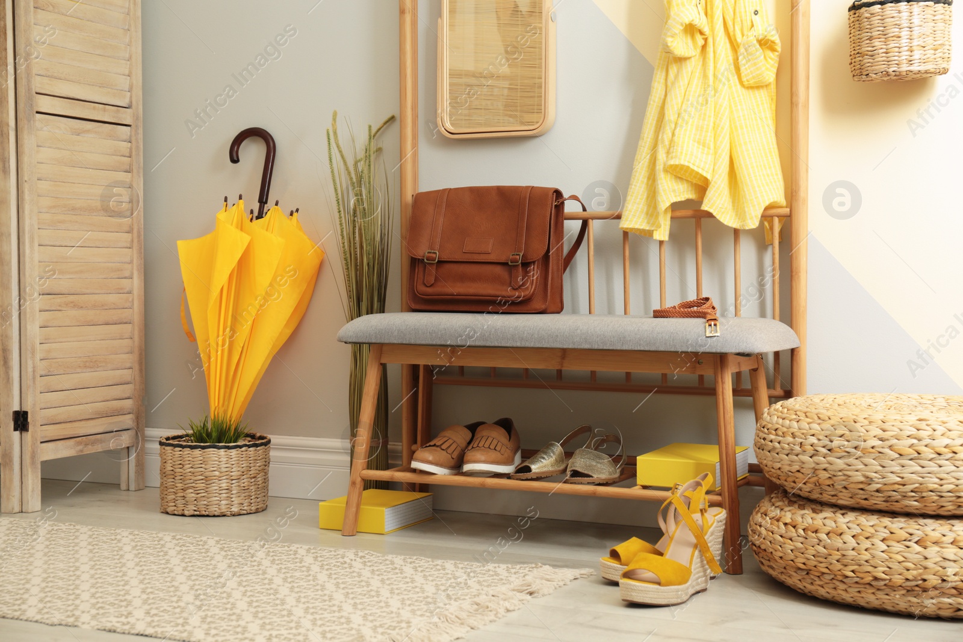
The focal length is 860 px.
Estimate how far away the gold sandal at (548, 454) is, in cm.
189.1
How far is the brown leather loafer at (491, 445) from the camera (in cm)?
189.6
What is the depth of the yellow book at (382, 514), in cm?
204.5
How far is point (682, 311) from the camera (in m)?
1.724
